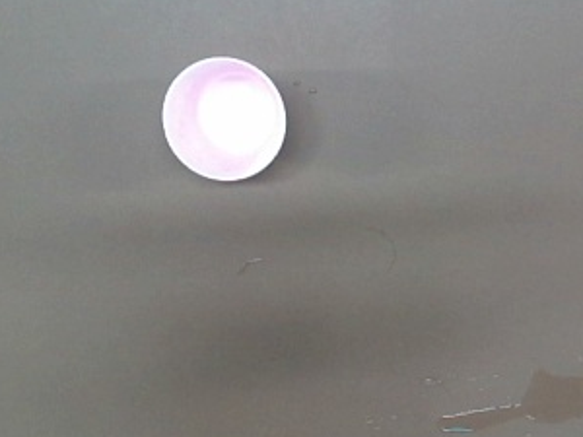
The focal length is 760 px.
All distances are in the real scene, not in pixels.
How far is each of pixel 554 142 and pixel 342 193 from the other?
16.5cm

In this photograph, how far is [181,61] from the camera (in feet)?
1.803

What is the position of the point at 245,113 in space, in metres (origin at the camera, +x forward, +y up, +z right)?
(0.531, 0.073, -0.030)

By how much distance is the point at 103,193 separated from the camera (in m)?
0.571

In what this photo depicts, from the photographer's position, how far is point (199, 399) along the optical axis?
603mm

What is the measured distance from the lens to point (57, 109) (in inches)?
22.00

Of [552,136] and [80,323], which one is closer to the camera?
[552,136]

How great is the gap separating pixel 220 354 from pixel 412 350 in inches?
5.95

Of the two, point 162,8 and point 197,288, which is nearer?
point 162,8

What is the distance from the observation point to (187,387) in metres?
0.601

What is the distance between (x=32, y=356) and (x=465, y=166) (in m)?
0.362

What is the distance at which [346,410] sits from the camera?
0.602 meters

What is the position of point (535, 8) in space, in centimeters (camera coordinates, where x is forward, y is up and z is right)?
(53.3, 15.3, 17.7)

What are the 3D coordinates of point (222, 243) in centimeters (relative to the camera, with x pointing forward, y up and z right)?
(57.7, -1.9, -5.0)

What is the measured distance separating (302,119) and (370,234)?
0.100 m

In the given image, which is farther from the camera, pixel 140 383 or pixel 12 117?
pixel 140 383

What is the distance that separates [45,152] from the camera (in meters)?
0.565

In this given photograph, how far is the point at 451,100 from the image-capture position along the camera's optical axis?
1.800ft

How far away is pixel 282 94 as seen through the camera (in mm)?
552

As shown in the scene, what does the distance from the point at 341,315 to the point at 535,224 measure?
0.167 metres

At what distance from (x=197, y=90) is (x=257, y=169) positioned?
0.225 ft
